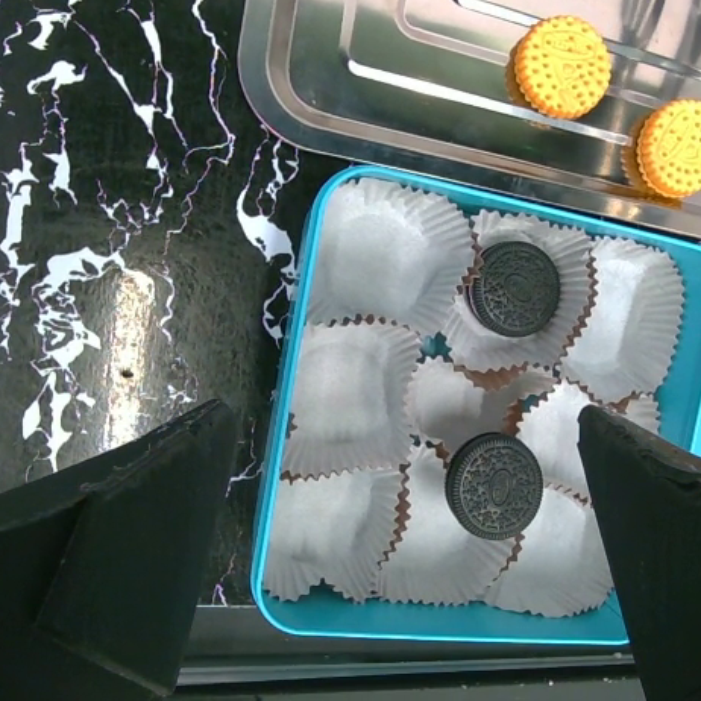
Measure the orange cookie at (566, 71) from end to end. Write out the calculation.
True size ~ 4.7 cm
Edges: (528, 33), (598, 103)
Size in pixels = sqrt((598 - 528)**2 + (103 - 33)**2) = 99 px
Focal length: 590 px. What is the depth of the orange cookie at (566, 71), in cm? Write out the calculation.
Depth = focal length * true size / size in pixels = 590 * 4.7 / 99 = 28.0 cm
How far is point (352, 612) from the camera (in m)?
0.25
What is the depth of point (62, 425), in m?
0.25
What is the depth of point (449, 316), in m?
0.26
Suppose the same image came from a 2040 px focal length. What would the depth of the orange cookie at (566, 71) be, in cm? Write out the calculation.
Depth = focal length * true size / size in pixels = 2040 * 4.7 / 99 = 96.8 cm
